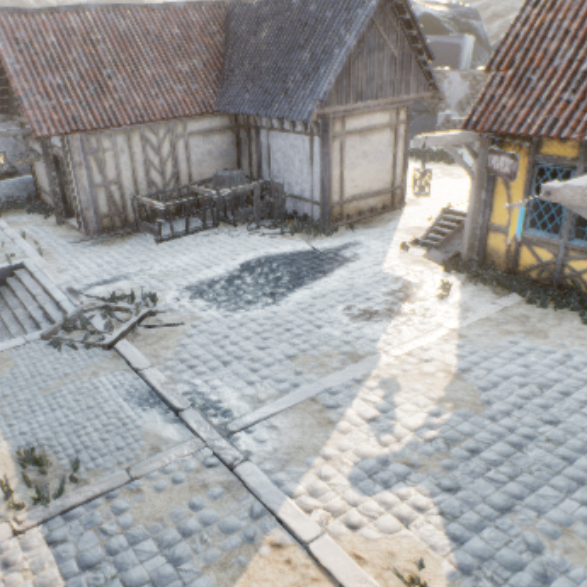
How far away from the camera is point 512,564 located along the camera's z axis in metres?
5.47

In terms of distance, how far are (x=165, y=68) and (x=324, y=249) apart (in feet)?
25.1

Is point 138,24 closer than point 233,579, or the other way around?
point 233,579

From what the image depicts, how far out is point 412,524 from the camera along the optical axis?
589 cm

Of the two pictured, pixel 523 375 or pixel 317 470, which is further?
pixel 523 375

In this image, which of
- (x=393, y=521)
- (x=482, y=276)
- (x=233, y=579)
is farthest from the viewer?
(x=482, y=276)

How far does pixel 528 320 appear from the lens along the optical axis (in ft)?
33.2

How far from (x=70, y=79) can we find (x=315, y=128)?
684cm

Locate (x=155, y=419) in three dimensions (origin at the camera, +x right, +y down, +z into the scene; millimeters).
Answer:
(-2009, 1820, 7603)

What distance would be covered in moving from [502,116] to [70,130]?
10231 mm

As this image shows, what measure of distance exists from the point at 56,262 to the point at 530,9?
11.7 meters

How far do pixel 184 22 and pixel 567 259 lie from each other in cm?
1355

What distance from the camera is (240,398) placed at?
800 cm

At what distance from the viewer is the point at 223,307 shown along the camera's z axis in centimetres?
1089

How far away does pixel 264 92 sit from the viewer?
14969 millimetres

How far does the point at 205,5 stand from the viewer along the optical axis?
715 inches

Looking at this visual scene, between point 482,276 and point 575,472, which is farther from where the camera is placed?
point 482,276

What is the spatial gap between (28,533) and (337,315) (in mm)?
6471

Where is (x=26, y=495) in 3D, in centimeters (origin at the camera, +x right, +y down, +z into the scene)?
(-327, 247, 622)

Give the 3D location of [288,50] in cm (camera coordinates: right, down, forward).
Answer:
(-22, -651, 1501)

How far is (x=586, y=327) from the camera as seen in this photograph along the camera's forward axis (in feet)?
32.3

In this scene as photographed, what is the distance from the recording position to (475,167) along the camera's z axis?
449 inches

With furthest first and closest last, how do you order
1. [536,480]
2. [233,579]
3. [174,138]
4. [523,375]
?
[174,138], [523,375], [536,480], [233,579]
